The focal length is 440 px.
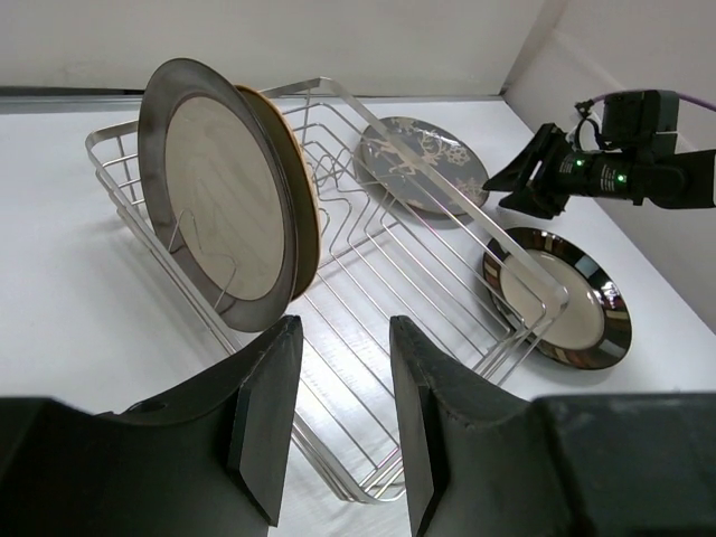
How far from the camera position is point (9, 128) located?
1.620 feet

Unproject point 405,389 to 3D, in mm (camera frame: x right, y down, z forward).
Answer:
(10, 27, 103)

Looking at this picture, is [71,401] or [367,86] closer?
[71,401]

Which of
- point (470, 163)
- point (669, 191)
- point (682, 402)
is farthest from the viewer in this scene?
point (470, 163)

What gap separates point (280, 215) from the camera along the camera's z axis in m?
0.306

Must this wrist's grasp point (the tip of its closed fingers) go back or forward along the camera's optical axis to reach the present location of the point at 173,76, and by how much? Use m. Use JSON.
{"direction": "forward", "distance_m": 0.175}

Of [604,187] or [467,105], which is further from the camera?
[467,105]

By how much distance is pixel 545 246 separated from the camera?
2.080 ft

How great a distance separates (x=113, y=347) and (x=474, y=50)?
30.95 inches

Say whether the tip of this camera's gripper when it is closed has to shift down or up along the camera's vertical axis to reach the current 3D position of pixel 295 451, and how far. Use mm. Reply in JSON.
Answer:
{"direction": "down", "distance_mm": 141}

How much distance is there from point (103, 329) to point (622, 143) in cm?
58.1

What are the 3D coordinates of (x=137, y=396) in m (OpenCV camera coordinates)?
(-0.192, 0.104, 0.372)

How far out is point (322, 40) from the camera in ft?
2.187

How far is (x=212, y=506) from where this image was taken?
68mm

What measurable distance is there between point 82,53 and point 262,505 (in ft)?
2.081

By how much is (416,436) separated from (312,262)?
10.38 inches

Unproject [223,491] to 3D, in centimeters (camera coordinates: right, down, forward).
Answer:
(-2.2, 3.4, 6.9)

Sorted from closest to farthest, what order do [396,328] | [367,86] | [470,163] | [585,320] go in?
[396,328]
[585,320]
[470,163]
[367,86]

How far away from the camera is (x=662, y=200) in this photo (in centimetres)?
46.4

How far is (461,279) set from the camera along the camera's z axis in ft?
1.853

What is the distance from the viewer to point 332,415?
0.409m

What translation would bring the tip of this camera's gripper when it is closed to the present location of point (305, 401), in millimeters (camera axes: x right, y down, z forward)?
(-46, 103, 263)

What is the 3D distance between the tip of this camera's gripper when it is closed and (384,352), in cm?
32.7

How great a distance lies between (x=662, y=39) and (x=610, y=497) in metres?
0.898

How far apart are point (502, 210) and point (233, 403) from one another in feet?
2.170

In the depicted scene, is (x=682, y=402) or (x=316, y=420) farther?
(x=316, y=420)

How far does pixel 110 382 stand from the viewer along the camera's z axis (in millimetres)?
372
